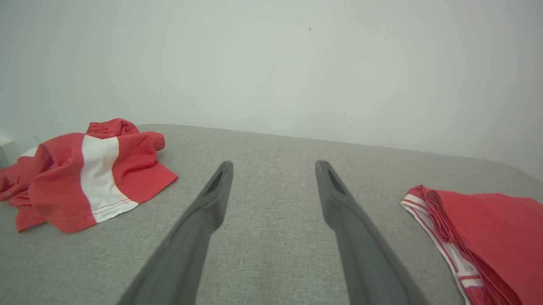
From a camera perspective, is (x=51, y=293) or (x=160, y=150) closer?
(x=51, y=293)

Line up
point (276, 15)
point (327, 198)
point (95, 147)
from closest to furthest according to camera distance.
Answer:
point (327, 198) < point (95, 147) < point (276, 15)

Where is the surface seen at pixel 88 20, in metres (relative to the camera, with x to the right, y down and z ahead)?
(-0.493, -0.383, 0.512)

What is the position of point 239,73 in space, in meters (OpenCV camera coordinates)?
(-0.090, -0.255, 0.581)

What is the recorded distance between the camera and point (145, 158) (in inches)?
11.46

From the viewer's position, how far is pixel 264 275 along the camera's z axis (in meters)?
0.19

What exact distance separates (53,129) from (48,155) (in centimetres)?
65.6

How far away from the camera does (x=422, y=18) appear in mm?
520

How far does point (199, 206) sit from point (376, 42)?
0.67m

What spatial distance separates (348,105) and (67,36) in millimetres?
832

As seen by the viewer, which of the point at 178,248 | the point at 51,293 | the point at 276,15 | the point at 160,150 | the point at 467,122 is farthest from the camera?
the point at 467,122

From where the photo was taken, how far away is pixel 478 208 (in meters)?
0.24

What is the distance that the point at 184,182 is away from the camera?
28.7 centimetres

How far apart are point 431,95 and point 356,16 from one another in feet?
1.10

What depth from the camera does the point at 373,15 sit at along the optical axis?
0.52 metres

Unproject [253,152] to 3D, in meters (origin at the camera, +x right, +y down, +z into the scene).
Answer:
(-0.032, -0.018, 0.382)

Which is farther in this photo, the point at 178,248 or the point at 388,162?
the point at 388,162

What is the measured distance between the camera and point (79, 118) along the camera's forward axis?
63.7 cm

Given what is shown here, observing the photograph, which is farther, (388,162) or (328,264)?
(388,162)

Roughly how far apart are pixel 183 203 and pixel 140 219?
0.160 feet

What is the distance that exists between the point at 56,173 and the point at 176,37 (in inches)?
19.07

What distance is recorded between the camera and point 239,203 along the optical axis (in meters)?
0.26

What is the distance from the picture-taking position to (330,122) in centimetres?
65.0
